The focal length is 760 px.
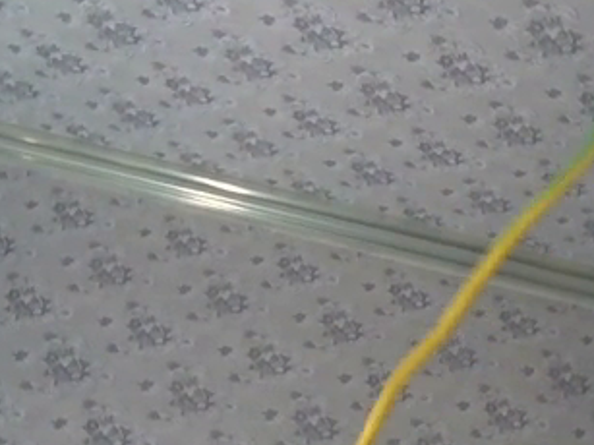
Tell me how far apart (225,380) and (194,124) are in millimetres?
272

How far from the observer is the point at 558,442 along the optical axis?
75.1cm

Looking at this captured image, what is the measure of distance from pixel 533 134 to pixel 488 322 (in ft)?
0.761

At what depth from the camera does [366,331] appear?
82.4cm

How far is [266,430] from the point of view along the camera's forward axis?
762mm

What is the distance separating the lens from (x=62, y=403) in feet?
2.567

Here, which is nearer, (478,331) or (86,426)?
(86,426)

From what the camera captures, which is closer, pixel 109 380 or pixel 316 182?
pixel 109 380

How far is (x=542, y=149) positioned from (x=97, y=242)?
49.4cm

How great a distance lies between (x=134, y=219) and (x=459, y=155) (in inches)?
14.89

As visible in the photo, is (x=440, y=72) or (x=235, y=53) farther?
(x=235, y=53)

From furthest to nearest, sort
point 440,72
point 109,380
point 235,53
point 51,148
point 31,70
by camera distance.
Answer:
1. point 51,148
2. point 31,70
3. point 109,380
4. point 235,53
5. point 440,72

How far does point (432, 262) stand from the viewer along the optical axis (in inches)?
34.20

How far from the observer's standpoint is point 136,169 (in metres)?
0.916

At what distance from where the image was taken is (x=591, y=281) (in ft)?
2.754

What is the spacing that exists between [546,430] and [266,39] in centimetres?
48.1

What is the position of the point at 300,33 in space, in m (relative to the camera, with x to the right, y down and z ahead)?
(0.006, -0.166, 0.700)

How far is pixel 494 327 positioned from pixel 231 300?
29.4cm

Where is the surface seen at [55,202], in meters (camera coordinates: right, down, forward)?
(-0.268, -0.020, 0.916)

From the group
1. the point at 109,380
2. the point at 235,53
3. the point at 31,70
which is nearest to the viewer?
the point at 235,53

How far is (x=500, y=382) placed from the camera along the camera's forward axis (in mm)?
790

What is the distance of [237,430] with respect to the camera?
763 mm

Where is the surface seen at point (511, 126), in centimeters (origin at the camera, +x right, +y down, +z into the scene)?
(20.3, -9.1, 70.7)
